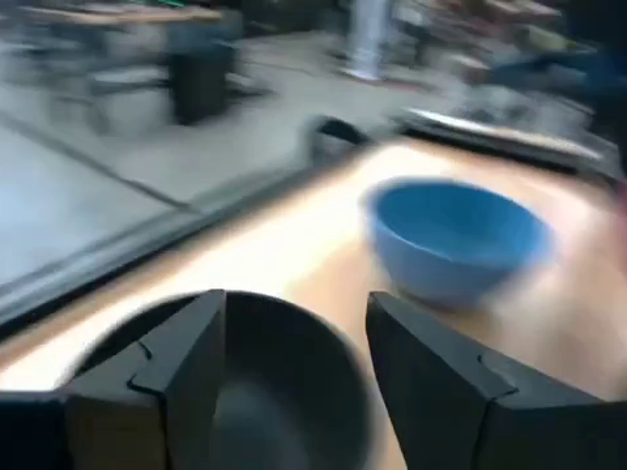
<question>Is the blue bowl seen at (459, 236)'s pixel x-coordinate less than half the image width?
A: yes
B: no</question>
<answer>B</answer>
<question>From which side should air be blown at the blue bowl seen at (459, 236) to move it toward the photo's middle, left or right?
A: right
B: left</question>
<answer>A</answer>
